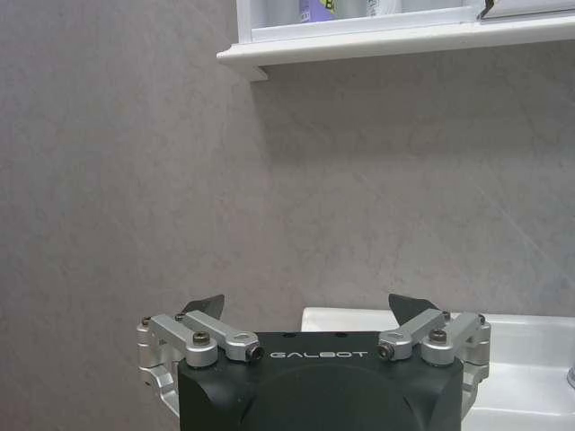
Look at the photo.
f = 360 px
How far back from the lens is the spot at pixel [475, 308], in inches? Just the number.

21.1

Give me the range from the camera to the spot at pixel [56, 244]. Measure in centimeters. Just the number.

63.4

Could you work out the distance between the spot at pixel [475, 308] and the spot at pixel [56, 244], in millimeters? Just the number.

721

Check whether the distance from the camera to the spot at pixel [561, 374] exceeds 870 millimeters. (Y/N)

N

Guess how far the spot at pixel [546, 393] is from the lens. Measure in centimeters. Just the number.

45.2

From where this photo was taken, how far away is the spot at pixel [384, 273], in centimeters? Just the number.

55.0

